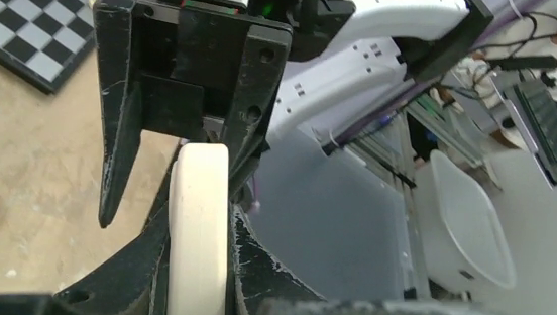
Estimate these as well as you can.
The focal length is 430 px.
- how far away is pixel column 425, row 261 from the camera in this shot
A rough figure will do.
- Maybe 97cm.
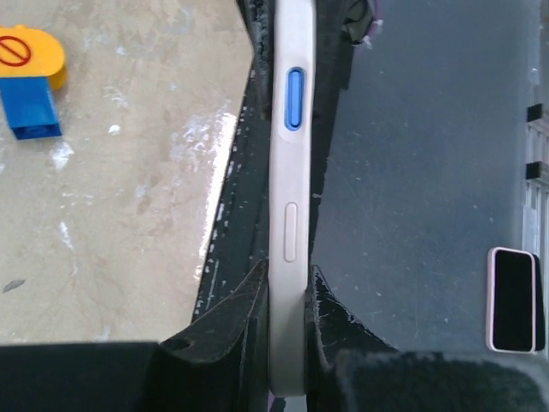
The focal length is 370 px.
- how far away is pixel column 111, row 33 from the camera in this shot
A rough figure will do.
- Maybe 36cm.
